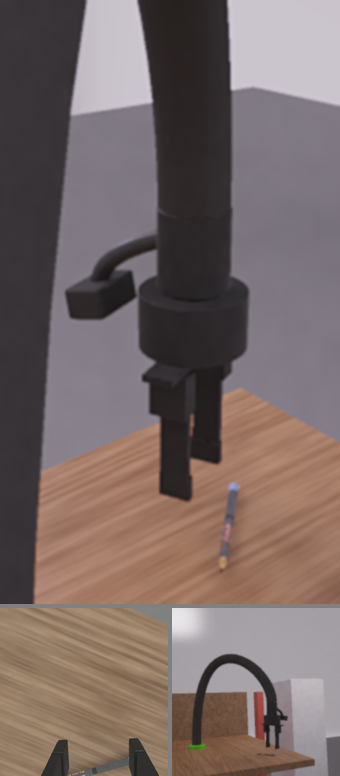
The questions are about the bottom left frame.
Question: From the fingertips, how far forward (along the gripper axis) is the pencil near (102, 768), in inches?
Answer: 0.9

